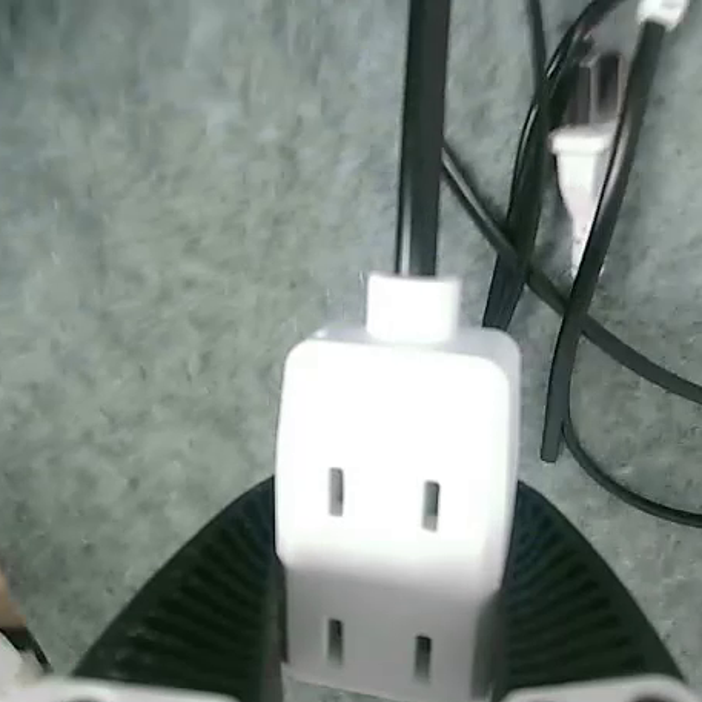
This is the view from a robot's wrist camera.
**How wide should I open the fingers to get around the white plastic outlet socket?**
~3.6cm

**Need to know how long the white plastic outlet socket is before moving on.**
~6.6cm

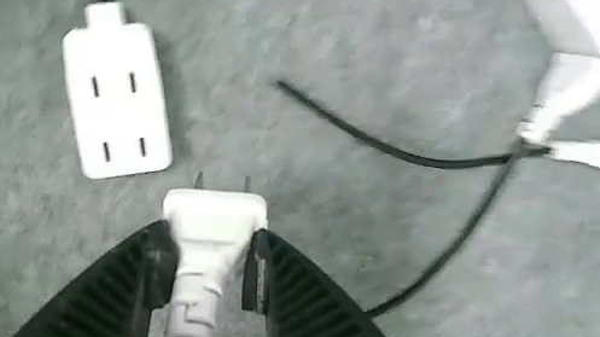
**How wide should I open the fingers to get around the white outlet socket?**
~3.0cm

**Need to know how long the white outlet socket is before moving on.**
~5.6cm

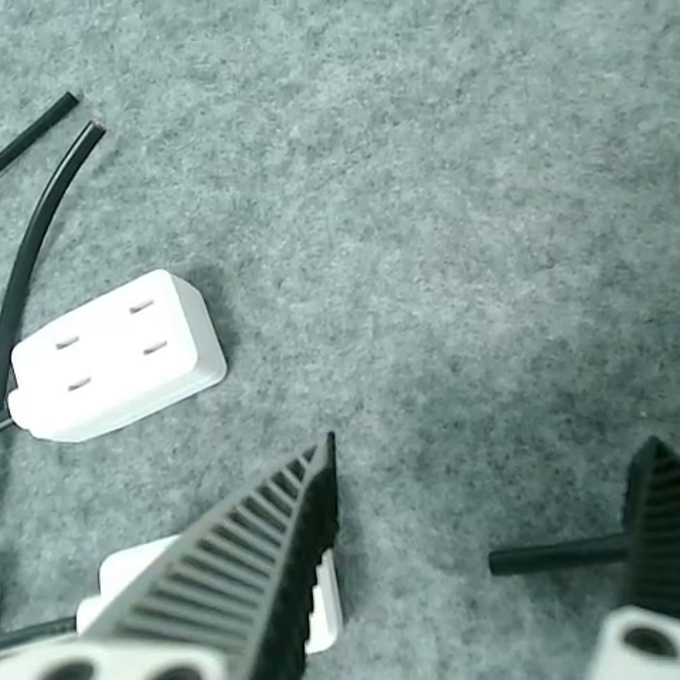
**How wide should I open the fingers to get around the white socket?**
~3.3cm

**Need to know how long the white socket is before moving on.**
~5.7cm

